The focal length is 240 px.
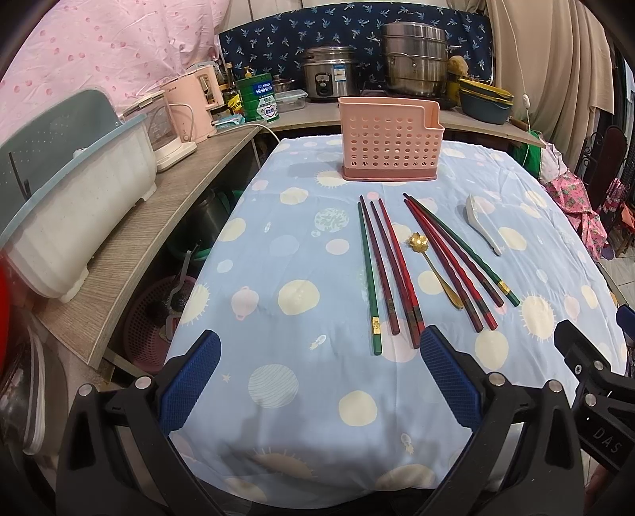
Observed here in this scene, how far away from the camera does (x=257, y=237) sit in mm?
349

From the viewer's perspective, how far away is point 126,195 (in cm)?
34.7

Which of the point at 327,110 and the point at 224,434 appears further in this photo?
the point at 327,110

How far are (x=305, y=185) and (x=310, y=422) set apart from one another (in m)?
0.369

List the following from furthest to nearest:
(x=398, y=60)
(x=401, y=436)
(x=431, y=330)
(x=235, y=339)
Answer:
(x=398, y=60) > (x=235, y=339) > (x=401, y=436) > (x=431, y=330)

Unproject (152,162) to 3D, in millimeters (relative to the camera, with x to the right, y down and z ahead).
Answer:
(-348, -199, 398)

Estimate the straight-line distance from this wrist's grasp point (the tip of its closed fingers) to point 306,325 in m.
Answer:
0.122

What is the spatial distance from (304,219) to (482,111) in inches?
33.10

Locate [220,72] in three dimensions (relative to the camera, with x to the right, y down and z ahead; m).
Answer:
(-0.527, -0.994, 0.956)

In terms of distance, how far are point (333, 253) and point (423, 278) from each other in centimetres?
11.7

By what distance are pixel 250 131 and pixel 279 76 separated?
65.0 cm

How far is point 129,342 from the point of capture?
471 mm

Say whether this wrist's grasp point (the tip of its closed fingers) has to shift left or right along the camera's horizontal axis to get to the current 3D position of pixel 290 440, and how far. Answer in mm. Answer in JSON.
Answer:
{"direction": "left", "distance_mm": 24}

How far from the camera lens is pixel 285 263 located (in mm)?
308

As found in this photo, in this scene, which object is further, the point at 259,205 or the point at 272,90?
the point at 272,90

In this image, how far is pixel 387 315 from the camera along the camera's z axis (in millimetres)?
244

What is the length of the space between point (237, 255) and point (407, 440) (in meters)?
0.301

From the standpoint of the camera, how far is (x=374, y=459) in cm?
14.6

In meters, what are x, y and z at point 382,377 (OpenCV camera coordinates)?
(0.059, 0.110, 0.199)

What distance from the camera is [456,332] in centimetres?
21.6

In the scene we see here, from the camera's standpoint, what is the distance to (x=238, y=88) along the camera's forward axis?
2.160 ft

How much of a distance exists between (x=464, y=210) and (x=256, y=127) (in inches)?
24.09

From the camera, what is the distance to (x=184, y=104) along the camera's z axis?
20.51 inches

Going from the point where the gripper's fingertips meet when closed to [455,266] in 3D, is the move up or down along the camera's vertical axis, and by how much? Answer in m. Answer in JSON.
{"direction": "up", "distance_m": 0.024}

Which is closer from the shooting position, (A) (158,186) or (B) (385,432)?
(B) (385,432)

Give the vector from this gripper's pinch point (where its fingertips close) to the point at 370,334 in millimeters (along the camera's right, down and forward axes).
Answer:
(52, 42, 101)

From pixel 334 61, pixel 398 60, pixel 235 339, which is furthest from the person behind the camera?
pixel 334 61
